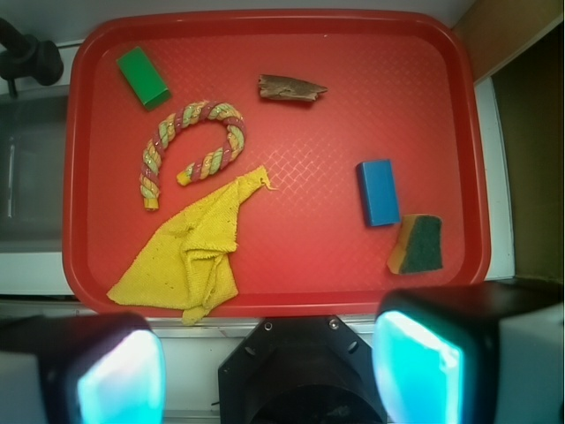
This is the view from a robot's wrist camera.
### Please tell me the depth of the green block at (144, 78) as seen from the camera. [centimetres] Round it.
31 centimetres

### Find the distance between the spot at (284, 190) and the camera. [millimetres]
313 millimetres

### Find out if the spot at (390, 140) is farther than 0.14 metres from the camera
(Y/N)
Y

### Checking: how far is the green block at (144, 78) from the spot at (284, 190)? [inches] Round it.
8 inches

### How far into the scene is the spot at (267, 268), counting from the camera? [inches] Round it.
12 inches

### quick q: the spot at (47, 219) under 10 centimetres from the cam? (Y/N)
N

